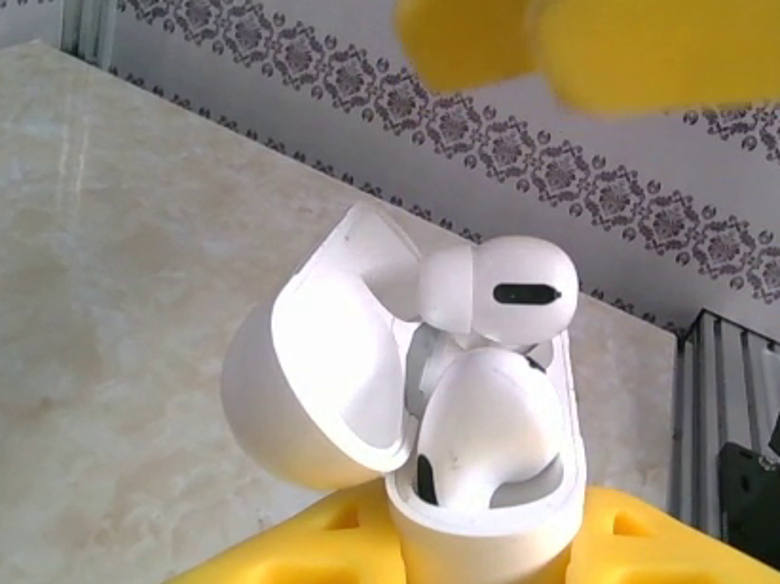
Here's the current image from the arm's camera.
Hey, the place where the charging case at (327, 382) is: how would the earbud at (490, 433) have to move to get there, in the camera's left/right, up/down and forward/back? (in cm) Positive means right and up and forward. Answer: [-1.7, +0.6, +0.0]
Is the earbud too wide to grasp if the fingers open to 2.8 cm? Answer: no
